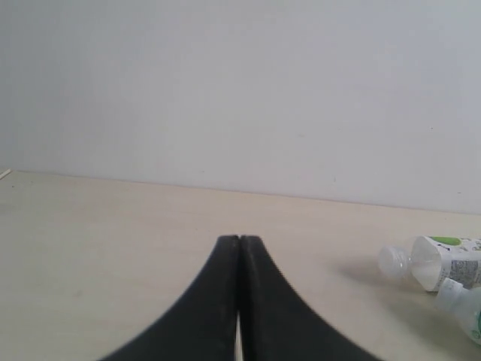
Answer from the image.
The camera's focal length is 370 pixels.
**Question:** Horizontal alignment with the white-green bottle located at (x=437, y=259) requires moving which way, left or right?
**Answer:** right

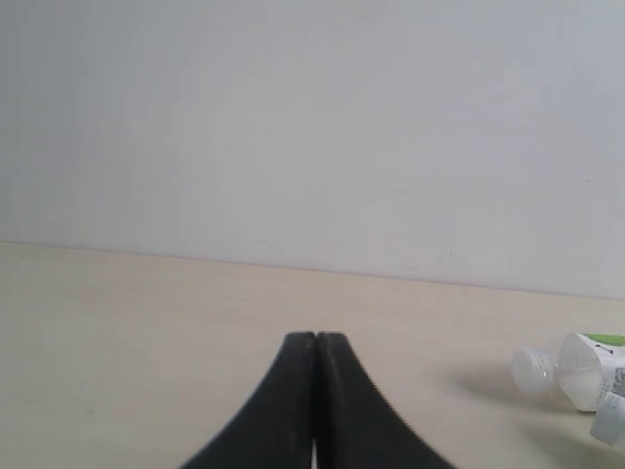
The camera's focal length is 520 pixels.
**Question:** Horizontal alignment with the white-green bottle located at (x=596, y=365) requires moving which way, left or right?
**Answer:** right

